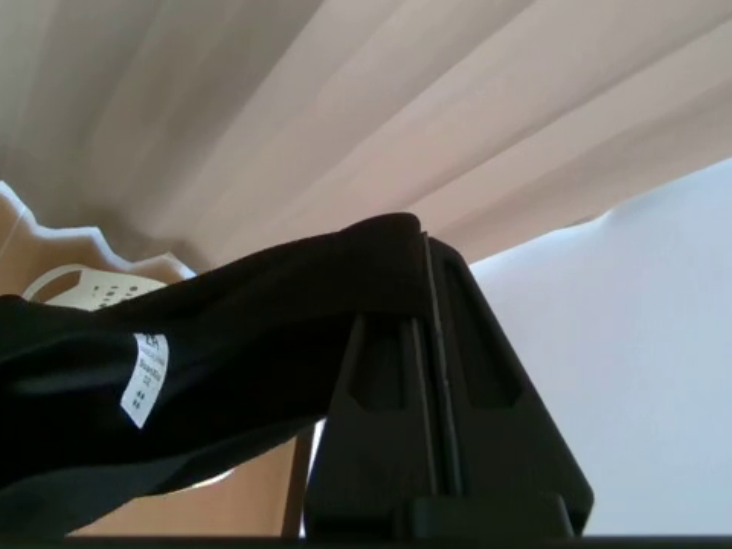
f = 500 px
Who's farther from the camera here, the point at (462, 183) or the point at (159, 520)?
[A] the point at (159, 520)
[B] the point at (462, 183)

[A] the point at (159, 520)

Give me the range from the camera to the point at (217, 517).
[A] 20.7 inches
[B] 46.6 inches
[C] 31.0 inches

[B] 46.6 inches

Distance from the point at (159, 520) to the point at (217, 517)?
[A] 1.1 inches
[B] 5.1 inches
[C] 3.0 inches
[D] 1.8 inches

[B] 5.1 inches

